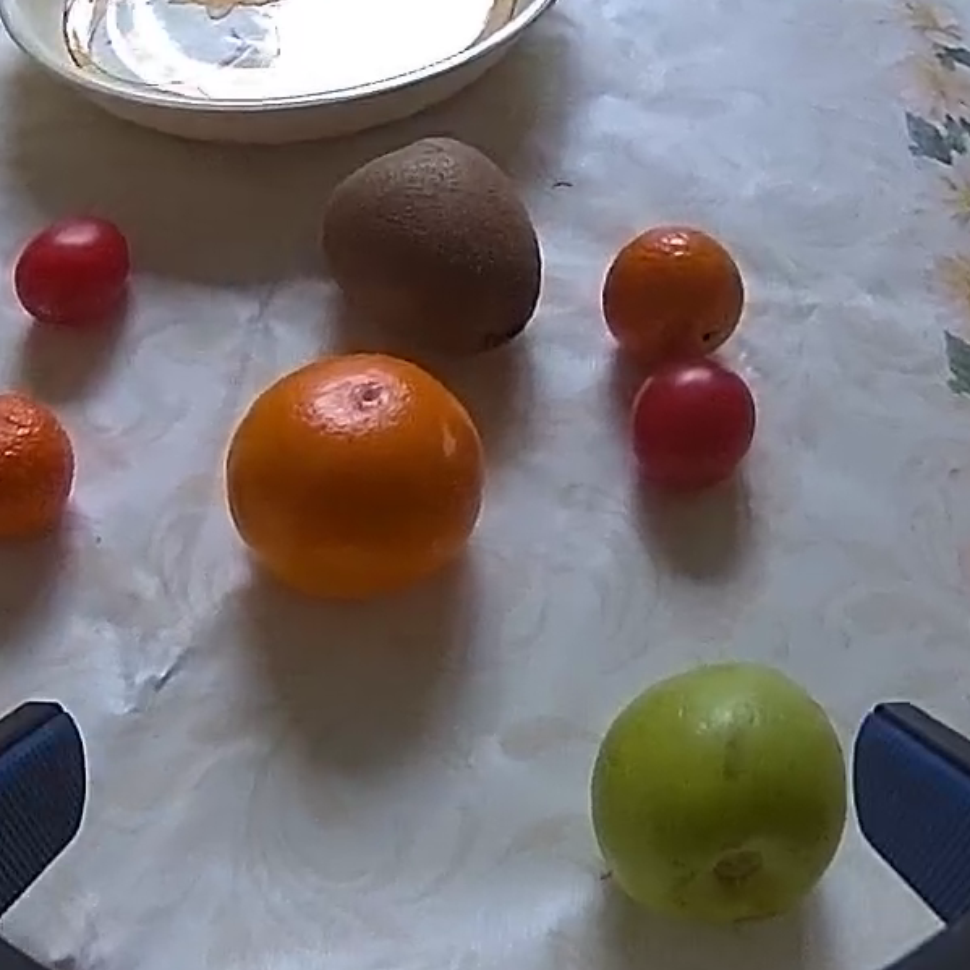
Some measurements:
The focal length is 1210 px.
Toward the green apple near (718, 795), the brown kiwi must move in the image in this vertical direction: down.
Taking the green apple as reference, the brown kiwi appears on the left side in the photo.
